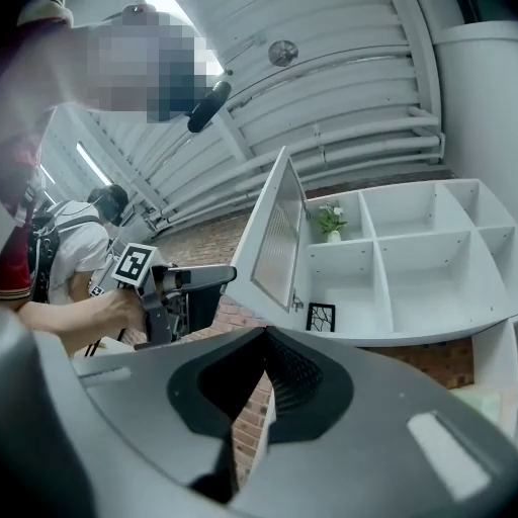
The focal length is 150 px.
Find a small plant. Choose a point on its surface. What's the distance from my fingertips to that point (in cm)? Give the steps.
Where the fingertips would meet: at (259, 327), depth ≈ 10.7 cm
Small plant: at (330, 212), depth ≈ 72.7 cm
Forward = object depth - fingertip depth = 72.7 - 10.7 = 62.0 cm
Right of the fingertips ≈ 31.7 cm
Down from the fingertips ≈ -27.1 cm
Straight-line distance = √(forward² + right² + down²) = √(62.0² + 31.7² + (-27.1)²) = 74.7 cm
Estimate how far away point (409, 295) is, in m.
0.505
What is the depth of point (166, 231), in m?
2.591
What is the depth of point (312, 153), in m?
1.147
